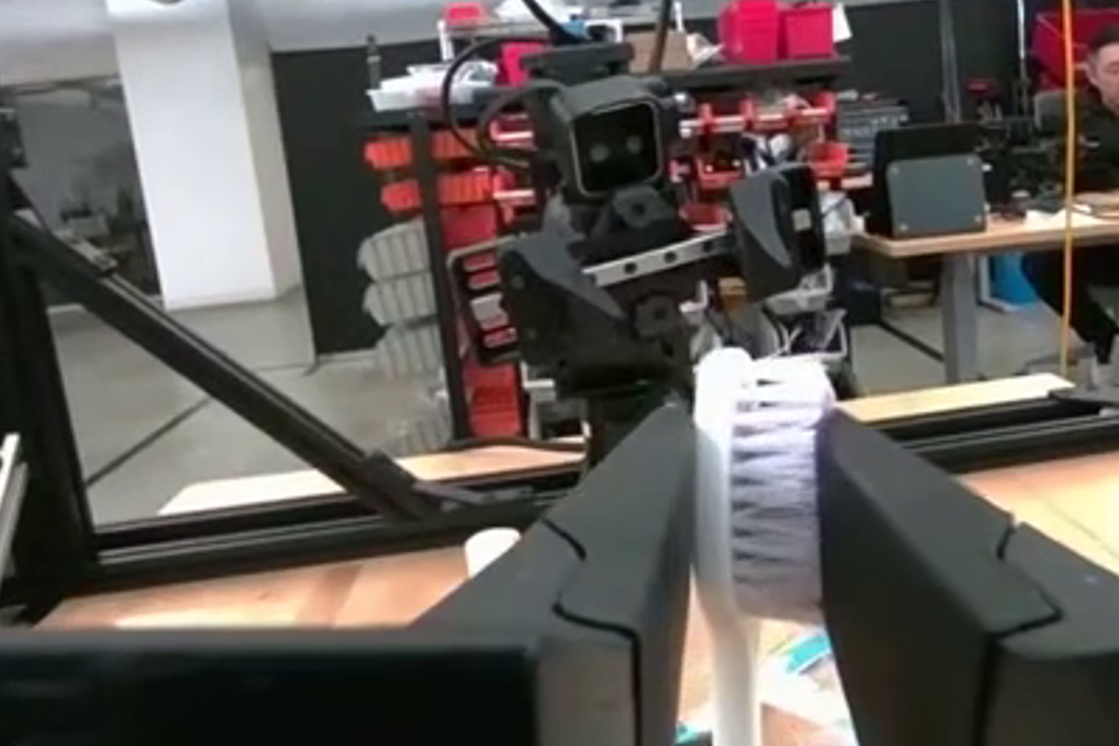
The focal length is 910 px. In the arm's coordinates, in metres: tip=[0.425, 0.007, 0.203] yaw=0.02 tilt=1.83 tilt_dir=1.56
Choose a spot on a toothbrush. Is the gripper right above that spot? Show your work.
Toothbrush: pixel (758, 492)
Where the gripper would land: (748, 439)
Offset right in the image ~ 0.000 m
Offset up in the image ~ -0.014 m
Image right, in the arm's axes = (cos(yaw), sin(yaw)) = (cos(0.02), sin(0.02)) = (1.000, 0.020)
Image up, in the arm's axes = (-sin(yaw), cos(yaw)) = (-0.020, 1.000)
Move = offset right * image right + offset up * image up = 0.000 * (1.000, 0.020) + (-0.014) * (-0.020, 1.000) = (0.000, -0.014) m
Goal = tip + move = (0.425, 0.007) + (0.000, -0.014) = (0.425, -0.007) m
Length of the move = sqrt(0.000**2 + (-0.014)**2) = 0.014 m
Lined up (within 0.02 m)? 0.014 < 0.02, so yes
